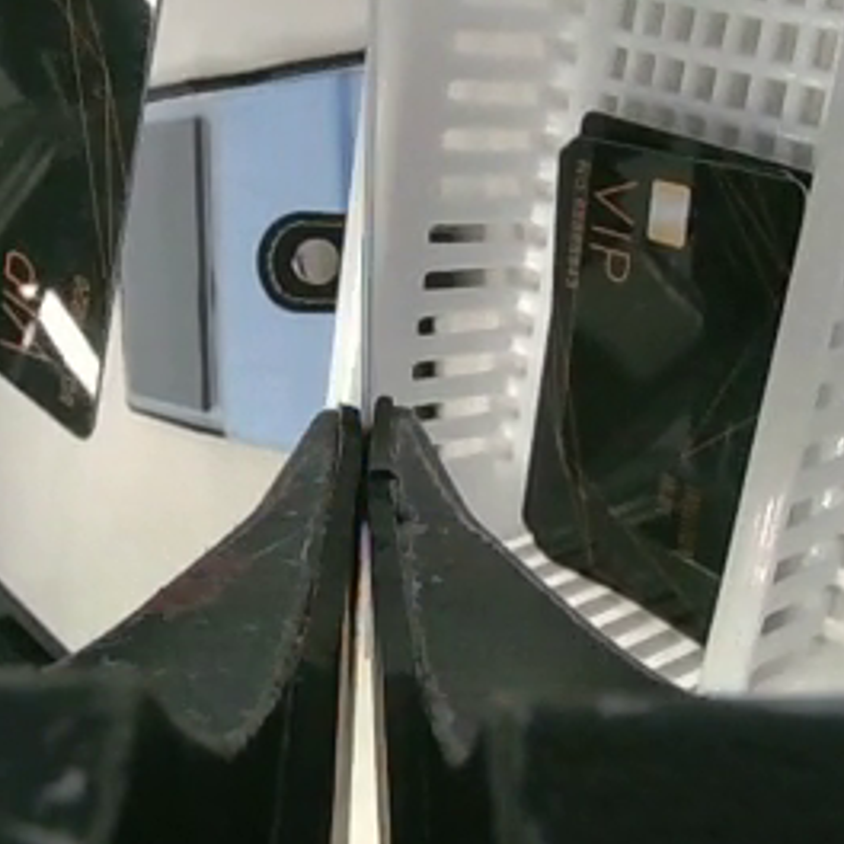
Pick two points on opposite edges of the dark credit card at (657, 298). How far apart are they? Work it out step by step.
Physical size ≈ 8.7 cm
Endpoints: (597, 576), (692, 142)
Apparent size = √((692 − 597)² + (576 − 142)²) = 444 px
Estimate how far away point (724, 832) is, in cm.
3.1
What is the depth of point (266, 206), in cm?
33.0
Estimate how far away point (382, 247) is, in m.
0.246
